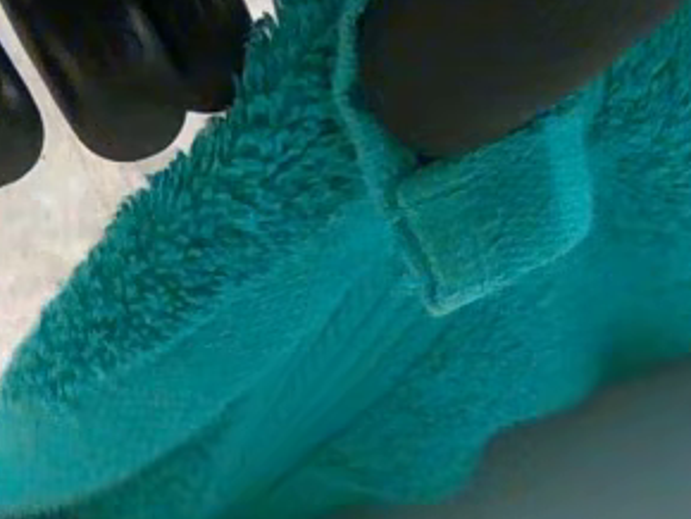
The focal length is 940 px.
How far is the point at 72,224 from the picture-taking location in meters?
0.643

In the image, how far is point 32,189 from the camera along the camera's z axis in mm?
622

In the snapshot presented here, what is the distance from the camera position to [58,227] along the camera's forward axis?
2.088ft

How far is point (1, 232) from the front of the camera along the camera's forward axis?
613mm

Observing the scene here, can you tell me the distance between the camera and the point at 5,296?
62.0 cm
